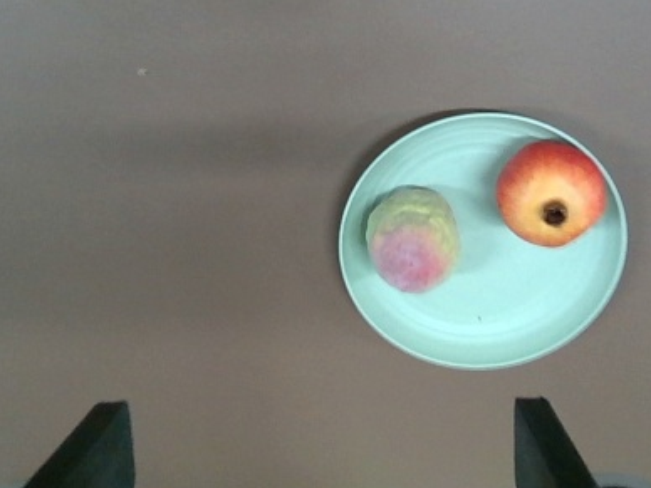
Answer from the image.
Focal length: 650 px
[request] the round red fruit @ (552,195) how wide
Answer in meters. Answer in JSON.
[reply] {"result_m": 0.073}
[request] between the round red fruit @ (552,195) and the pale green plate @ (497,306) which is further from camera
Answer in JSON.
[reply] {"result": "pale green plate"}
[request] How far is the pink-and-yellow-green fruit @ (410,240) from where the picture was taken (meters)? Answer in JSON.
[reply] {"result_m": 0.477}
